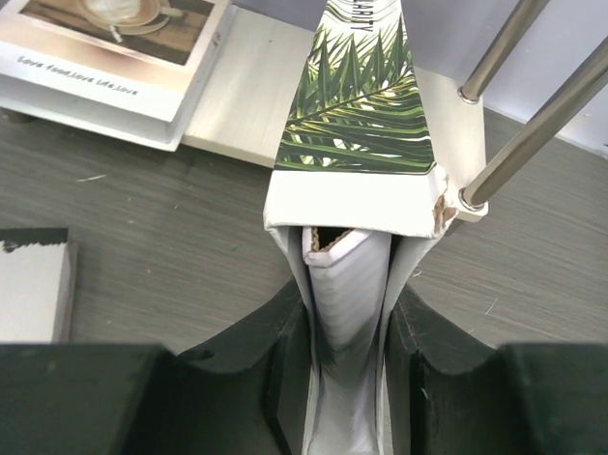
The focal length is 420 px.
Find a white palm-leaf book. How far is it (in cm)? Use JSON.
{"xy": [360, 213], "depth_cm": 9.0}
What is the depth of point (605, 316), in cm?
50.4
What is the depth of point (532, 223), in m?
0.54
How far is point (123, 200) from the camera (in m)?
0.40
